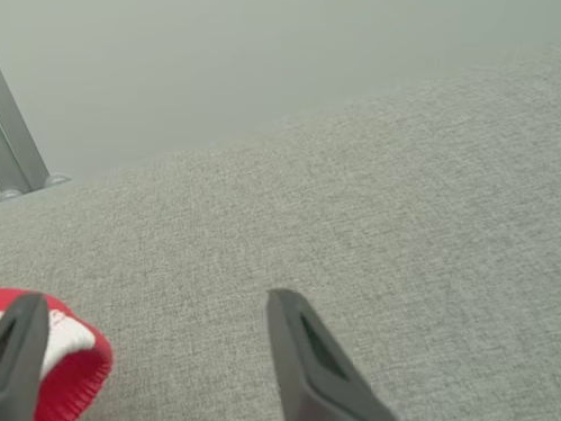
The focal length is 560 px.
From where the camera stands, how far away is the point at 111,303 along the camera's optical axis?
0.23m

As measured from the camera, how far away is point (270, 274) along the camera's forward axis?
0.753 feet

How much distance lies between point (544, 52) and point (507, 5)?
1.137 feet

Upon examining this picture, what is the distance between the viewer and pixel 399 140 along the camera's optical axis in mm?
307

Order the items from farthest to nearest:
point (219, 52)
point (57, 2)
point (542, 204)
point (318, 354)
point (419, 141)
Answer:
point (219, 52), point (57, 2), point (419, 141), point (542, 204), point (318, 354)

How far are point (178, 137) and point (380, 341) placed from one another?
515mm

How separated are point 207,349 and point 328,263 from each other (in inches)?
2.41

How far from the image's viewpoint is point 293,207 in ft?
0.88

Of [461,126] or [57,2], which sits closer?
[461,126]

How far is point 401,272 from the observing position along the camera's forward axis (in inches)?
8.70

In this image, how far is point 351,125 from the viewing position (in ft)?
1.11

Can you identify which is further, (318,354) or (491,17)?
(491,17)

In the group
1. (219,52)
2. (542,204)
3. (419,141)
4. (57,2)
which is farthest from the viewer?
(219,52)

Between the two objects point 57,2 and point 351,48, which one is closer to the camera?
point 57,2

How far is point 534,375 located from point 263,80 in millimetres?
525

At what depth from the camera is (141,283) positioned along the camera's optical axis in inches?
9.37

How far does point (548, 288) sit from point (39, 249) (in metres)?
0.23

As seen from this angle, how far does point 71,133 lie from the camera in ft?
2.09

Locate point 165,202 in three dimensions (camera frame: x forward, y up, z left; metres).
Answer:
(0.300, 0.005, 0.061)

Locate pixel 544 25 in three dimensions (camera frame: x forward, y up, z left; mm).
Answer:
(694, 194, -273)

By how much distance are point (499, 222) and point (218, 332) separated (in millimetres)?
116

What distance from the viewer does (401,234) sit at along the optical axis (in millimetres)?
240

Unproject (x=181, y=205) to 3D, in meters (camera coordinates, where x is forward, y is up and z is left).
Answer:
(0.292, 0.003, 0.051)
